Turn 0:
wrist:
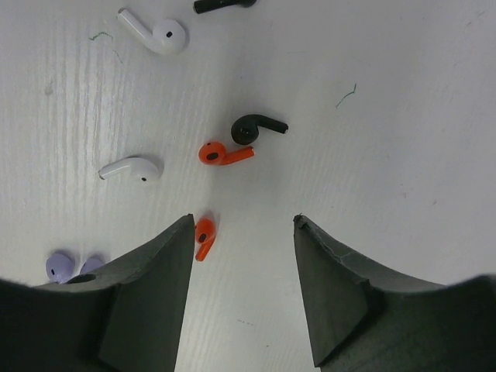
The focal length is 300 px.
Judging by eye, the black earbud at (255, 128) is seven inches from the camera.
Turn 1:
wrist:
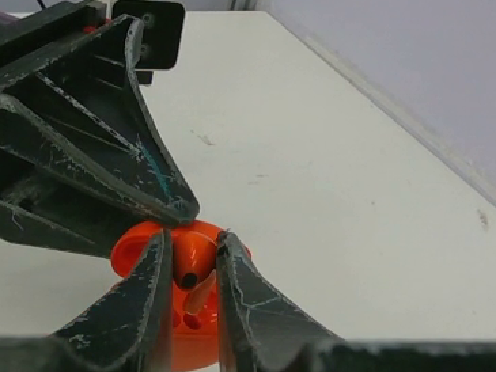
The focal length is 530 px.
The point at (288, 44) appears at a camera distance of twenty-nine inches.
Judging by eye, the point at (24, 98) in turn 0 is six inches from the camera.
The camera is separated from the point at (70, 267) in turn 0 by seven inches.
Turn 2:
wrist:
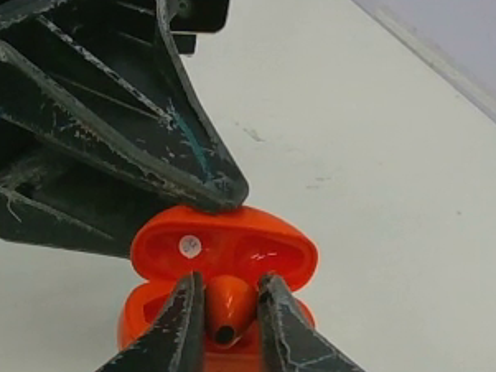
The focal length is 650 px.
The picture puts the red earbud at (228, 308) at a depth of six inches.
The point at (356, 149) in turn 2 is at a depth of twenty-one inches.
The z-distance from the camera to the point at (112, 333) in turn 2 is thirteen inches.
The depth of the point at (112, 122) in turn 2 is seven inches.
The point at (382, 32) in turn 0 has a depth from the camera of seven inches.
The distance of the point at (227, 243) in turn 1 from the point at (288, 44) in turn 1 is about twenty-six inches.
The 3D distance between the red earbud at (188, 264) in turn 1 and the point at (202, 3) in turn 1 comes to twenty-nine inches.
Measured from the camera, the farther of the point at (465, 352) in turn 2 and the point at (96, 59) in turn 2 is the point at (465, 352) in turn 2.
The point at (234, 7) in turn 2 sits twenty-seven inches from the camera.
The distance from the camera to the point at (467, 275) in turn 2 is eighteen inches.
